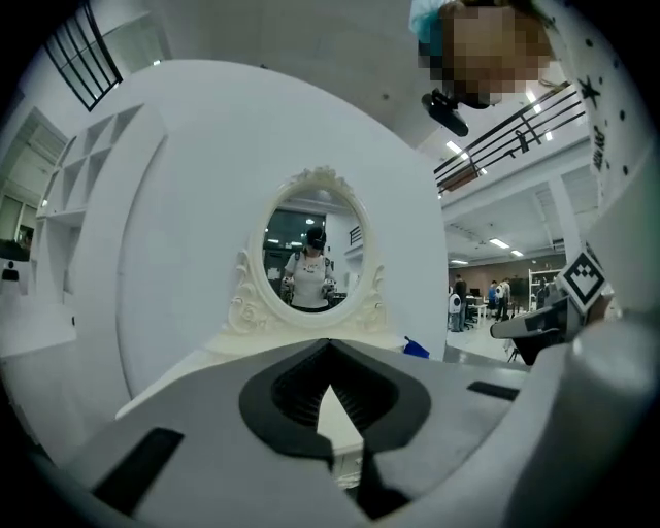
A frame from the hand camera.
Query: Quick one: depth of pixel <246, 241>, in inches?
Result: 22.7 inches
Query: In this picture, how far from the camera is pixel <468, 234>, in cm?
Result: 331.4 centimeters
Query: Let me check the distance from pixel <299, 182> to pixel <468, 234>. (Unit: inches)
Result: 185.1 inches
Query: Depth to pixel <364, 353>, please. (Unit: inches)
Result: 3.4 inches
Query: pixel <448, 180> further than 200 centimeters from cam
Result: yes
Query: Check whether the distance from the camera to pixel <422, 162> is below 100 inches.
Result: yes
